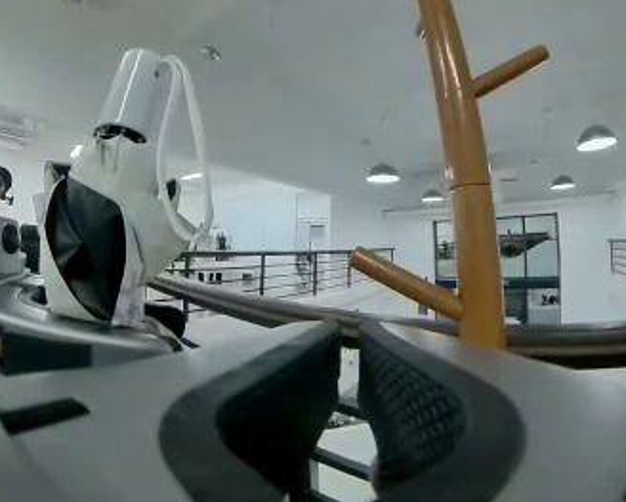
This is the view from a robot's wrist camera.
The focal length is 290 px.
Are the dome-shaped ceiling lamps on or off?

They are on.

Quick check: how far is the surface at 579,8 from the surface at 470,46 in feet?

4.4

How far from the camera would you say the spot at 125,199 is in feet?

0.5

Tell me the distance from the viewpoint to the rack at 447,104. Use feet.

0.6

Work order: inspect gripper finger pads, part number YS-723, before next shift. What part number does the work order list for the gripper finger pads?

YS-723

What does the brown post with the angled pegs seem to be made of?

Wood

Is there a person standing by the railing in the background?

No, nobody is standing by the railing.

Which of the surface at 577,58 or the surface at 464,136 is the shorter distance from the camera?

surface at 464,136

